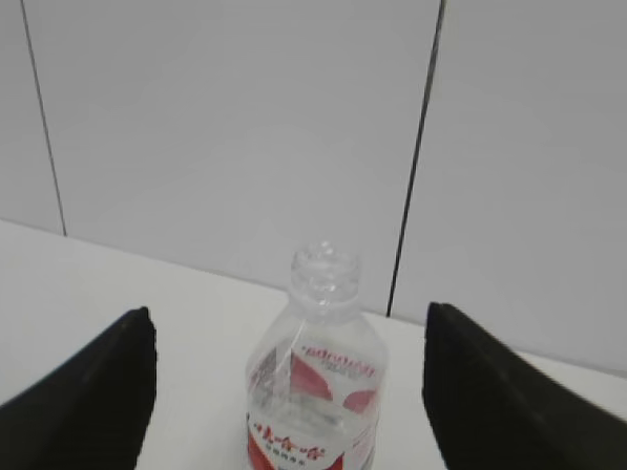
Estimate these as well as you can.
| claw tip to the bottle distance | 0.112 m |
